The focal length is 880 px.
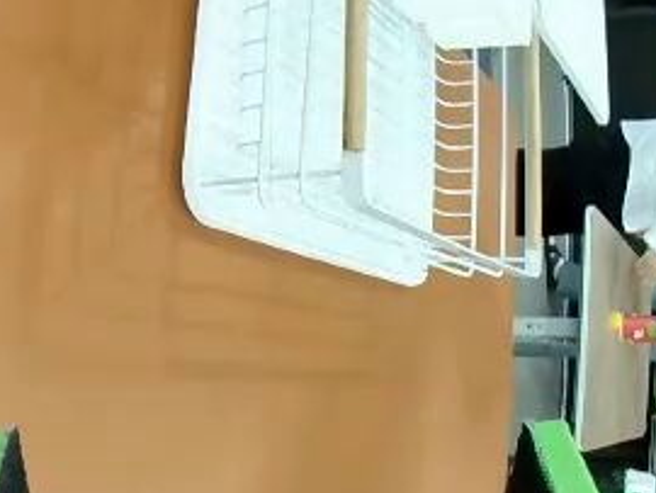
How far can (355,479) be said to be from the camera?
0.808m

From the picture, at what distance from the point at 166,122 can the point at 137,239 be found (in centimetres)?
8.4

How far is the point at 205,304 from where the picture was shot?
1.994ft

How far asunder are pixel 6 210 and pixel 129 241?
103 millimetres

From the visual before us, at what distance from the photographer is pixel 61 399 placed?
1.578ft

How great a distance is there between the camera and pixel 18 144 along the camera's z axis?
17.92 inches

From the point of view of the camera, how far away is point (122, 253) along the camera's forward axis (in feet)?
1.741

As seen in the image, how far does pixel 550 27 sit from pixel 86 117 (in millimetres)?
1000

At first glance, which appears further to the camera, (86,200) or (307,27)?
(307,27)

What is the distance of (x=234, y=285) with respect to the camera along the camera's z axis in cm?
63.7

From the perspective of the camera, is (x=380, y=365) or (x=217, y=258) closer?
(x=217, y=258)

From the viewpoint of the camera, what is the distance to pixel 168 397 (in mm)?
565

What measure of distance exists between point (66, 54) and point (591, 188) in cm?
202.9

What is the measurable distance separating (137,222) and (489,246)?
0.714 m

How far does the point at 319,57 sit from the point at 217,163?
0.181 m

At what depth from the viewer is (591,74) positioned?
5.349ft

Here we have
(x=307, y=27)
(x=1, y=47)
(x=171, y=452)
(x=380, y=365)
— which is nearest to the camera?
(x=1, y=47)

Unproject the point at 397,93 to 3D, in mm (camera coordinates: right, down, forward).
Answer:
(72, -157, 900)

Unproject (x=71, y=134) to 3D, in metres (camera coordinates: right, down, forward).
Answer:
(-0.148, -0.064, 0.492)

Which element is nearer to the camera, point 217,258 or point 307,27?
point 217,258

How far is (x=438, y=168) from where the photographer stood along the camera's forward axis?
0.997m

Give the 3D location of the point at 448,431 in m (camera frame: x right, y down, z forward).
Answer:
(0.143, 0.218, 1.020)

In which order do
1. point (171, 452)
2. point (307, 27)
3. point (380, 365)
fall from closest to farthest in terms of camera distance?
point (171, 452), point (307, 27), point (380, 365)
